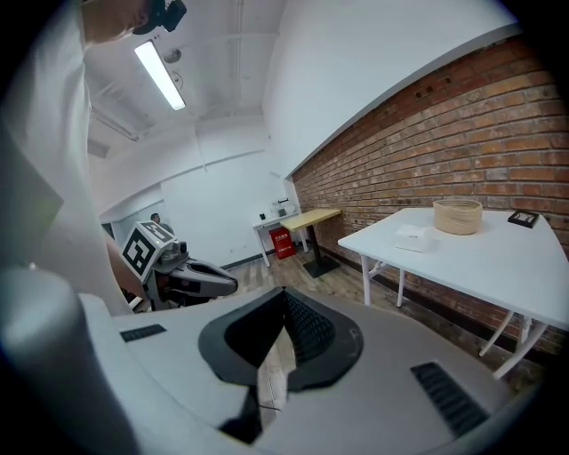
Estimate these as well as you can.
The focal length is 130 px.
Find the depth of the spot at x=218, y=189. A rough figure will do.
2.42 metres
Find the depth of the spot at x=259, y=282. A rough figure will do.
1.83 metres
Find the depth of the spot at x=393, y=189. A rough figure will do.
0.77 metres
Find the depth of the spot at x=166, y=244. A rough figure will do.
0.18 metres
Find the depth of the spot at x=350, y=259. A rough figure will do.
1.51 metres
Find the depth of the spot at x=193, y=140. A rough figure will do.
2.19 metres
